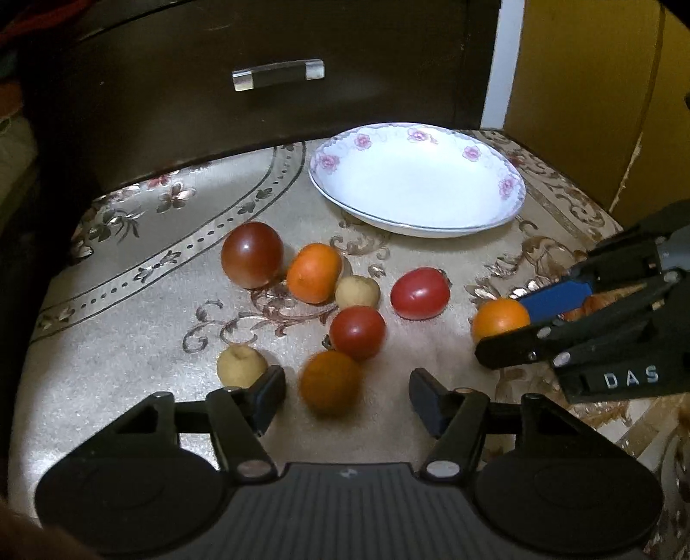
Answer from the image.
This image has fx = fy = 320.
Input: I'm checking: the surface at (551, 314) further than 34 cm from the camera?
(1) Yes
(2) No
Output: 2
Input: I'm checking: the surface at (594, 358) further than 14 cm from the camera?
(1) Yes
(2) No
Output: 2
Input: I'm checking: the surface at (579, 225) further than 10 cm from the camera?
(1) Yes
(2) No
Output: 1
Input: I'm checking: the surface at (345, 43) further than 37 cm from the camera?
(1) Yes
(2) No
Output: 2
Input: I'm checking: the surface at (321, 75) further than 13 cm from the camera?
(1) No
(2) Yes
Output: 2
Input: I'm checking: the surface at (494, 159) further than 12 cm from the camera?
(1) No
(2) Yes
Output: 2
